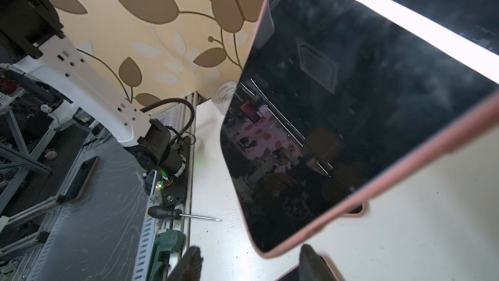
lateral move to align with the pink phone case @ x=472, y=119 (centimetres) = right by 4.0
